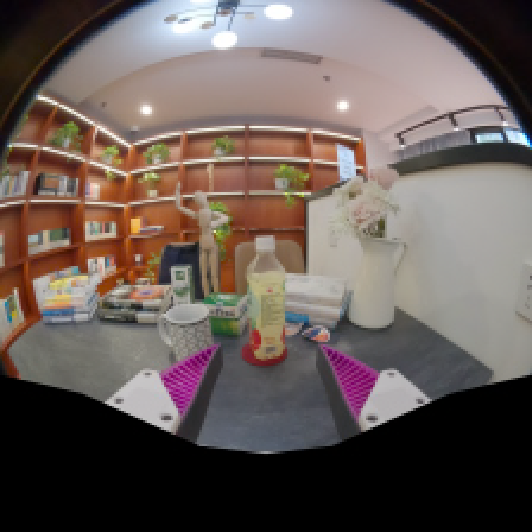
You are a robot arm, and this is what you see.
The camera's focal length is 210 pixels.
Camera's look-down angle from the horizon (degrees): 12 degrees
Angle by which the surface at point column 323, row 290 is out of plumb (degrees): 87 degrees
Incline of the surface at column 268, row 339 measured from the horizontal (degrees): 89 degrees
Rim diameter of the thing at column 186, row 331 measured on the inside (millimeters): 70 mm
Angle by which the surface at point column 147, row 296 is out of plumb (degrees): 88 degrees
